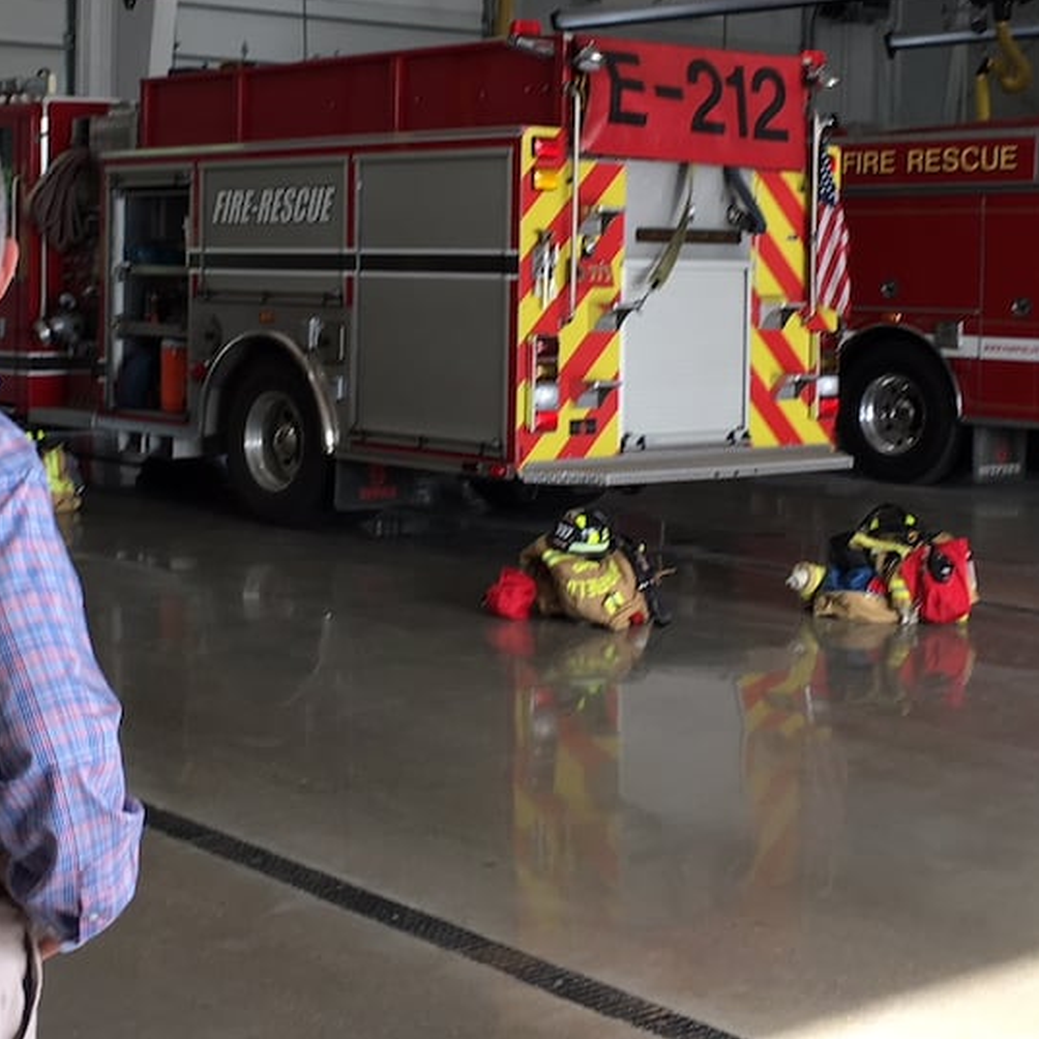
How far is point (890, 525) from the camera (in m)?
9.062
